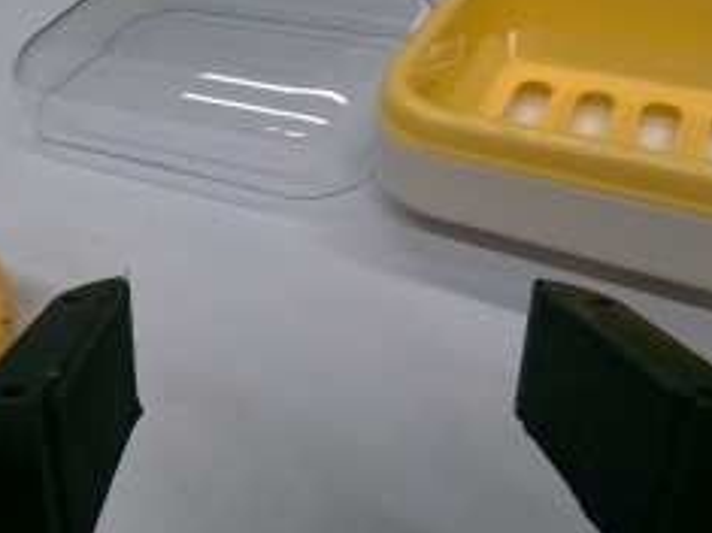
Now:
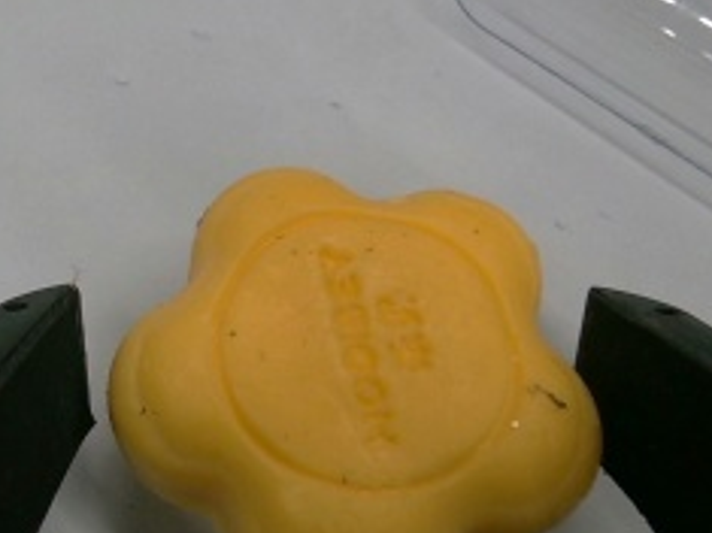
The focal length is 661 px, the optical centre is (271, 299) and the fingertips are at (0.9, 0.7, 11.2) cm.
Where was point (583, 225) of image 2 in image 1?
[109, 233]
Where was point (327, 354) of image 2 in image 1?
out of view
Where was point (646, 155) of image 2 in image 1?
[155, 179]
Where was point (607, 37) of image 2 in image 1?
[130, 122]
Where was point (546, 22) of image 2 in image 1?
[91, 126]
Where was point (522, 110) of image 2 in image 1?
[72, 180]
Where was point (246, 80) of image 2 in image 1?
out of view
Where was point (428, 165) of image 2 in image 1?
[3, 233]
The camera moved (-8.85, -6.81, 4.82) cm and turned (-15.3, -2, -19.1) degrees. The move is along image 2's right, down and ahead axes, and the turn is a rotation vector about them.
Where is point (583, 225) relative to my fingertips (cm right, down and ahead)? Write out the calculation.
In image 1: (109, 233)
Lens distortion: small
Corrected for the turn = (109, 233) rotated by (15.3, 2, 19.1) degrees = (185, -1)
Disparity in x = 185 - 583 = -398 px
Pixels from centre = 185 - 271 = -86 px
Depth = (focal length × move right - pixels from centre × move ahead) / disparity = (661 × (-8.85) - (-86) × 4.82) / (-398) = (-5849.85 - (-414.52)) / (-398) = -5435.33 / (-398) = 13.7 cm
Right of the camera = (x - centre x) × depth / focal length = (583 - 271) × 13.7 / 661 = 6.5 cm
Down from the camera = (y - centre y) × depth / focal length = (225 - 299) × 13.7 / 661 = -1.5 cm
Offset = (right, down, depth) - fingertips = (6.5, -1.5, 13.7) - (0.9, 0.7, 11.2) = (5.6, -2.2, 2.5) cm
Would closing now pinch that exact spot? no
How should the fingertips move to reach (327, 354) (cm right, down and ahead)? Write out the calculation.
In image 1: out of view, so can't triangulate
Depth by eye ≈ 8.3 cm
Right of the camera = (x - centre x) × depth / focal length = (327 - 271) × 8.3 / 661 = 0.7 cm
Down from the camera = (y - centre y) × depth / focal length = (354 - 299) × 8.3 / 661 = 0.7 cm
Offset = (right, down, depth) - fingertips = (0.7, 0.7, 8.3) - (0.9, 0.7, 11.2) = (-0.2, 0.0, -2.9) cm
Would closing now pinch that exact spot? maybe
